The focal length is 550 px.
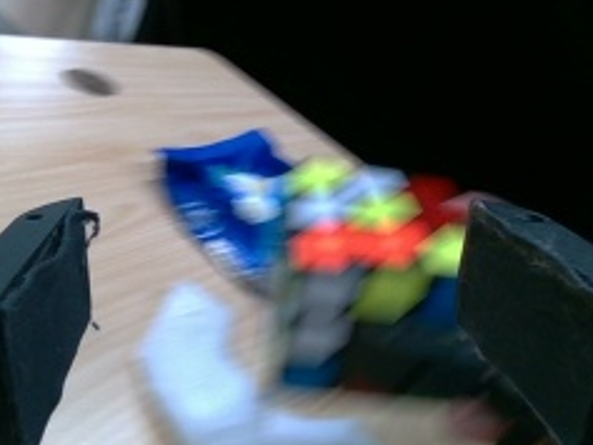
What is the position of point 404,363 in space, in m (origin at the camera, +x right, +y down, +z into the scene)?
(0.030, 0.040, 0.160)

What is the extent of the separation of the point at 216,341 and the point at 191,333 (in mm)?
13

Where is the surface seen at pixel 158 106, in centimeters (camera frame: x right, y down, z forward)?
(-13.1, -11.1, 50.5)

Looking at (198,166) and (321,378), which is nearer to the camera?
(321,378)

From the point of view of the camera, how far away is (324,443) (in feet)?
0.88

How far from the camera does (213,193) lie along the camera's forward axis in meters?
0.36

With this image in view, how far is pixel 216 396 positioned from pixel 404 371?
0.383 ft

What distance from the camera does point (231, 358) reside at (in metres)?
0.29

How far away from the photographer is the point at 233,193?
365mm

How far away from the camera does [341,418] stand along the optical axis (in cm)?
29.9

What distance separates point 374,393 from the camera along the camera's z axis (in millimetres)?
166

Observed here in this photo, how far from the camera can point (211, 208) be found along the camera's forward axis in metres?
0.36

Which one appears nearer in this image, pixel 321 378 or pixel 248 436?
pixel 321 378

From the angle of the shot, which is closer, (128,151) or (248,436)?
(248,436)

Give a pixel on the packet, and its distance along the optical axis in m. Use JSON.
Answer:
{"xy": [216, 188], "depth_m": 0.363}

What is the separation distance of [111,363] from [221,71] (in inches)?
19.45

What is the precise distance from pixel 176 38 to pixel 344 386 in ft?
4.48

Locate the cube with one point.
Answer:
[366,258]

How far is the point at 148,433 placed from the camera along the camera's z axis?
232 mm
